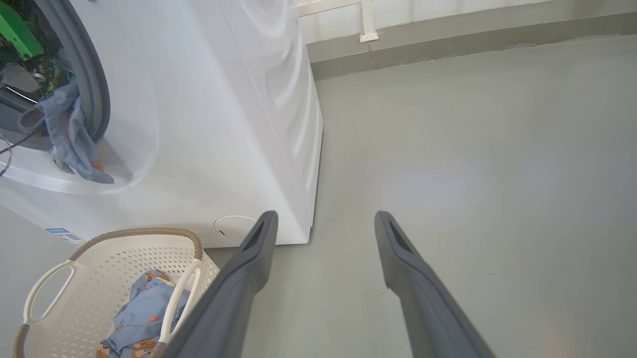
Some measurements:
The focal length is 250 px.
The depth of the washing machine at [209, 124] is 263 millimetres.
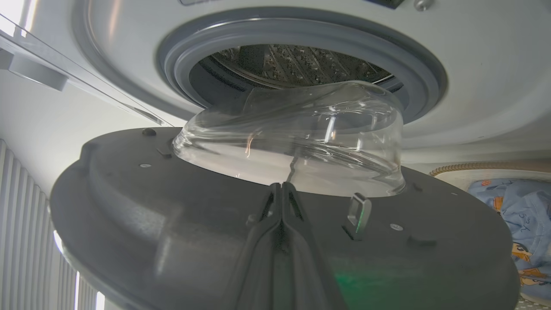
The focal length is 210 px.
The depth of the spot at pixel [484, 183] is 401 millimetres.
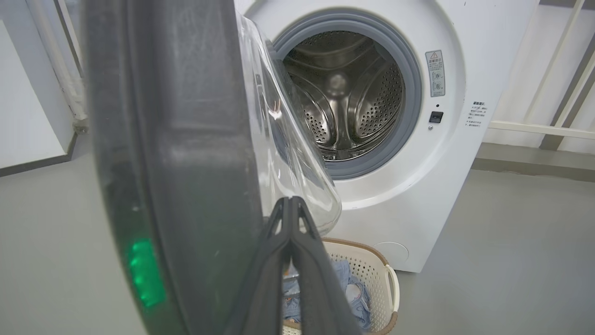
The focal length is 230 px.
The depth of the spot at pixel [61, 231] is 731 millimetres.
